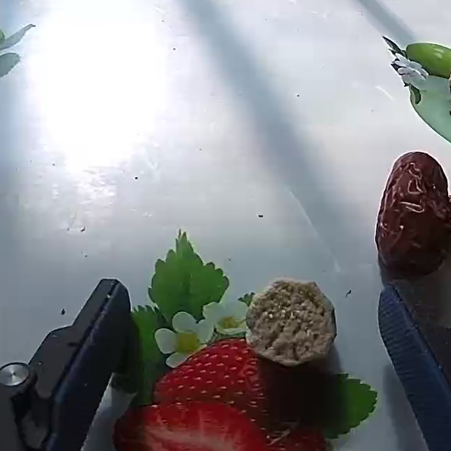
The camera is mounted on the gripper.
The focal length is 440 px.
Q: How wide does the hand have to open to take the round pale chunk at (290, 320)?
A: 2.2 centimetres.
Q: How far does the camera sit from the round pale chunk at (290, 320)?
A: 10.5 centimetres.
